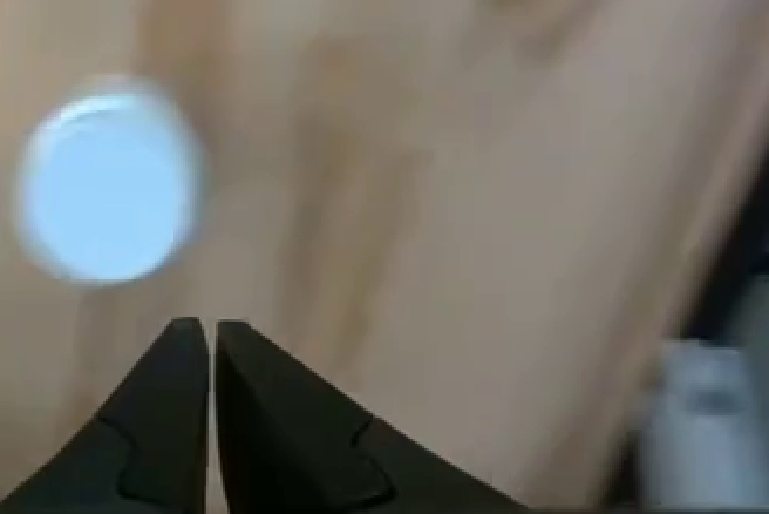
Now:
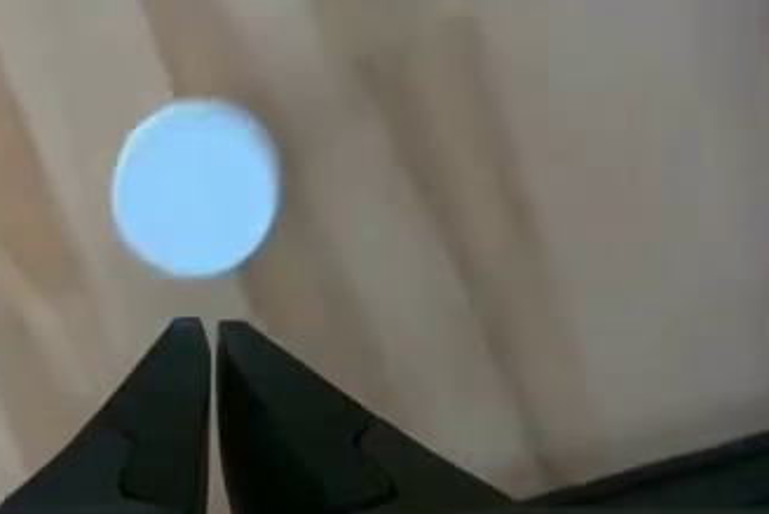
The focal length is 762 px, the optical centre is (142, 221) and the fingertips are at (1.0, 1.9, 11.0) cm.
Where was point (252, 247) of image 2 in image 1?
[132, 273]
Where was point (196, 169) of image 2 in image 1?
[122, 180]
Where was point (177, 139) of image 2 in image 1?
[119, 139]
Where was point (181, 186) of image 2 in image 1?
[101, 187]
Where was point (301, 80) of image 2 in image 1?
[253, 117]
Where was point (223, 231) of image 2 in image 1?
[116, 246]
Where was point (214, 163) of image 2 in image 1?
[140, 176]
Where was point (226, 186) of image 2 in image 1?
[140, 210]
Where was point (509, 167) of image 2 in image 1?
[372, 289]
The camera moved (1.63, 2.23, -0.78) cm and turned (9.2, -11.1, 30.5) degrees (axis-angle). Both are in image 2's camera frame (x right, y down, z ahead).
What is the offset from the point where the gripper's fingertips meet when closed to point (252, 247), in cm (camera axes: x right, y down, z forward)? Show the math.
Match in image 1: (132, 273)
Lens distortion: small
Without the rotation = (132, 273) rotated by (-9.2, 11.1, -30.5) degrees = (338, 353)
Disparity in y = 353 - 247 = 106 px
Pixels from centre = 353 - 221 = 132 px
Depth = (focal length · move down - pixels from centre · move ahead) / disparity = (762 · 2.23 - 132 · (-0.78)) / 106 = (1699.26 - (-102.96)) / 106 = 1802.22 / 106 = 17.0 cm
Right of the camera = (x - centre x) · depth / focal length = (252 - 142) · 17.0 / 762 = 2.5 cm
Down from the camera = (y - centre y) · depth / focal length = (247 - 221) · 17.0 / 762 = 0.6 cm
From the fingertips = (right, down, depth) - fingertips = (2.5, 0.6, 17.0) - (1.0, 1.9, 11.0) = (1.5, -1.3, 6.0) cm
Would closing now pinch that exact spot? no
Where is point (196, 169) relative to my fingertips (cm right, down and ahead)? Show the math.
Match in image 1: (122, 180)
Lens distortion: small
Without the rotation = (122, 180) rotated by (-9.2, 11.1, -30.5) degrees = (278, 275)
Disparity in y = 275 - 169 = 106 px
Pixels from centre = 275 - 221 = 54 px
Depth = (focal length · move down - pixels from centre · move ahead) / disparity = (762 · 2.23 - 54 · (-0.78)) / 106 = (1699.26 - (-42.12)) / 106 = 1741.38 / 106 = 16.4 cm
Right of the camera = (x - centre x) · depth / focal length = (196 - 142) · 16.4 / 762 = 1.2 cm
Down from the camera = (y - centre y) · depth / focal length = (169 - 221) · 16.4 / 762 = -1.1 cm
From the fingertips = (right, down, depth) - fingertips = (1.2, -1.1, 16.4) - (1.0, 1.9, 11.0) = (0.2, -3.0, 5.4) cm
Would closing now pinch that exact spot? no
